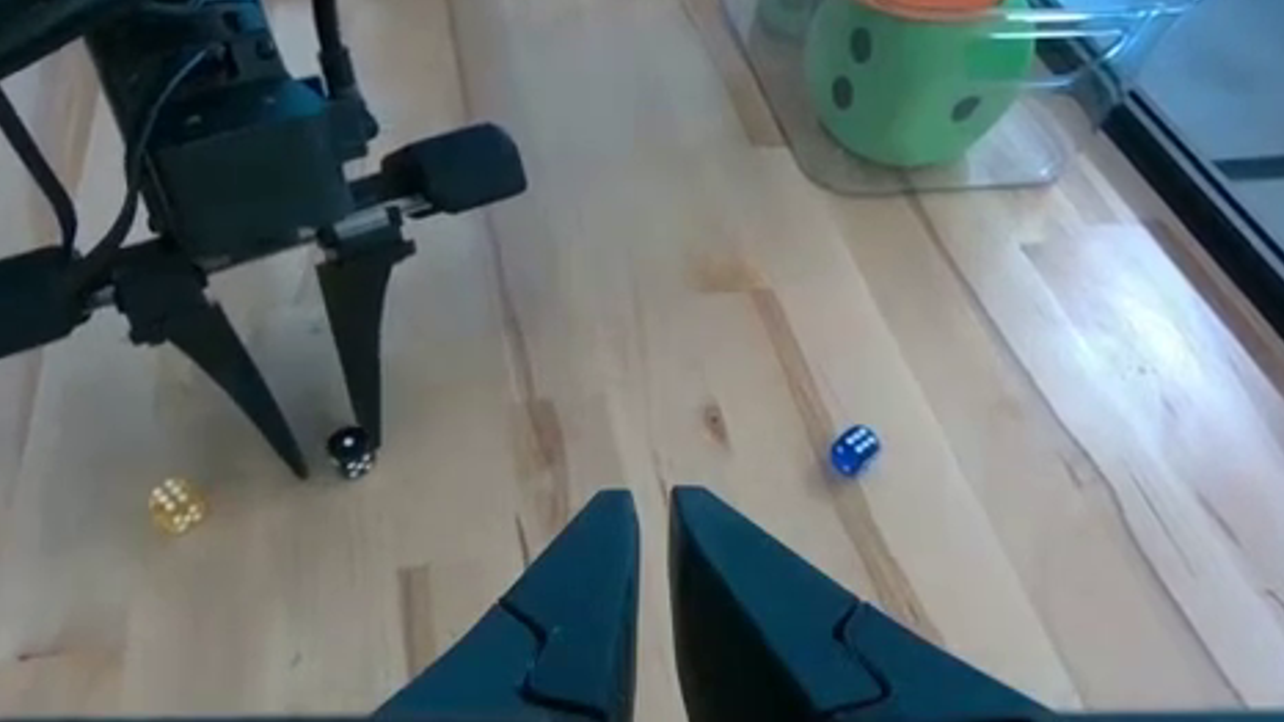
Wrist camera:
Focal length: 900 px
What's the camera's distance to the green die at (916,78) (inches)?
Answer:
16.5
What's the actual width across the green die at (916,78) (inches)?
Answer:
4.0
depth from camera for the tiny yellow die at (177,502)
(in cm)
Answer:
31.7
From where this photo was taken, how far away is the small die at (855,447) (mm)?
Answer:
340
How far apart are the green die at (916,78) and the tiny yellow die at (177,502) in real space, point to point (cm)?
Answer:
36.8
